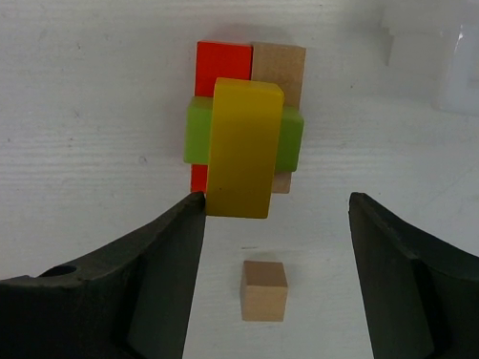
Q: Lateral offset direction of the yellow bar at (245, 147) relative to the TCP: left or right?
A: Left
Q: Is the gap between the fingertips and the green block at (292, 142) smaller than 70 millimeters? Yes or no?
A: Yes
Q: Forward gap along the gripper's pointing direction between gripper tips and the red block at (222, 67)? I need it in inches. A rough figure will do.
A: Around 2 inches
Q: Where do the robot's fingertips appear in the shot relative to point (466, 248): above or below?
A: Above
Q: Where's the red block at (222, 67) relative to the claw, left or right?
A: Left
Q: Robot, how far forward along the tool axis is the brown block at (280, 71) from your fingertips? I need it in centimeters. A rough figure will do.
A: Around 6 centimeters
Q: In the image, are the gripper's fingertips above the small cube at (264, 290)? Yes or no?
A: Yes
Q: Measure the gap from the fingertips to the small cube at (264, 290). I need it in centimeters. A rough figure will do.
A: Around 9 centimeters
